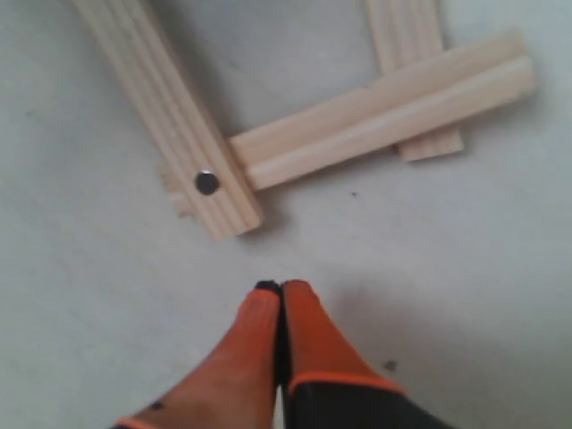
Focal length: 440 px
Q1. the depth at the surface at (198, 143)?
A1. 0.132 metres

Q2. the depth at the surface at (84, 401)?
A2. 0.177 metres

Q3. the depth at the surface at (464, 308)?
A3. 0.155 metres

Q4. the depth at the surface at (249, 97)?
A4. 0.139 metres

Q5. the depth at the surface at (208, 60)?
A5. 0.137 metres

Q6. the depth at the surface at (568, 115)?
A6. 0.136 metres

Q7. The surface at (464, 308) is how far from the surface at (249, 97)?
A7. 0.103 metres

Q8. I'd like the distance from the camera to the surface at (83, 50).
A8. 0.138 metres

